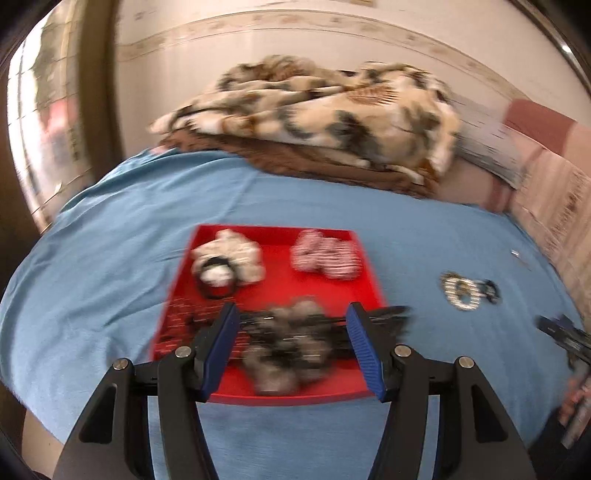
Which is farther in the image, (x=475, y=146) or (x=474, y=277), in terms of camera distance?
(x=475, y=146)

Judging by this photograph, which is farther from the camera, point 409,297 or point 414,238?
point 414,238

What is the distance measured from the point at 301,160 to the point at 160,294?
45.5 centimetres

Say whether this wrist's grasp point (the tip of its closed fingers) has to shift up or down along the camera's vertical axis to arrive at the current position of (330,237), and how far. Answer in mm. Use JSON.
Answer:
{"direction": "up", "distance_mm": 51}

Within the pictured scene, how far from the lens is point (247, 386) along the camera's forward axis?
0.595ft

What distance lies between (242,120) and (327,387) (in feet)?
1.874

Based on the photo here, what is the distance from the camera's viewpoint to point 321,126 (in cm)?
48.0

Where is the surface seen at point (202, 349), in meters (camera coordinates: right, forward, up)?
(-0.034, 0.073, -0.037)

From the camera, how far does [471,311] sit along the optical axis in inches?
10.65

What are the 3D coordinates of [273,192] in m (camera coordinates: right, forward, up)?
(-0.044, 0.483, 0.121)

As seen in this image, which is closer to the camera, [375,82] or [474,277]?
[474,277]

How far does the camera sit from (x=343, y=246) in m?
0.320

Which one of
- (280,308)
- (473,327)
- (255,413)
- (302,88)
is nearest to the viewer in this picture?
(255,413)

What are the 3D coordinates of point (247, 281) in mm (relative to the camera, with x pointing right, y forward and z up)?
(-55, 265, -39)

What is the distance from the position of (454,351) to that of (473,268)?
0.728 ft

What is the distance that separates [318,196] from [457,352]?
0.401 m

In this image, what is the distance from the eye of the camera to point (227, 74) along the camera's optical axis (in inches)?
24.48

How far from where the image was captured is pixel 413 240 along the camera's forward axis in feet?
1.313

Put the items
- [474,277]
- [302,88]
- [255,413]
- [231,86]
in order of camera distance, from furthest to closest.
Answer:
[231,86], [302,88], [474,277], [255,413]

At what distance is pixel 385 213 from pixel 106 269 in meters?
0.539

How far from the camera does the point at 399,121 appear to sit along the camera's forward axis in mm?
458

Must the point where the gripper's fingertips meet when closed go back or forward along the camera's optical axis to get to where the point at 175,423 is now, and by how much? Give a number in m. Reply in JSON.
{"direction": "back", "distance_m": 0.089}

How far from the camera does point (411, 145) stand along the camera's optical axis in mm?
491

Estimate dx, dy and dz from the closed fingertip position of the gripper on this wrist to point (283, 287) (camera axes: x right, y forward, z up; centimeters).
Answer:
(-1.3, 15.1, -1.5)

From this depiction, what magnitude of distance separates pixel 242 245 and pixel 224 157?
37.7 centimetres

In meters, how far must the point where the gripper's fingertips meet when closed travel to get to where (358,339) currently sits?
0.047

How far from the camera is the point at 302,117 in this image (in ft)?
1.608
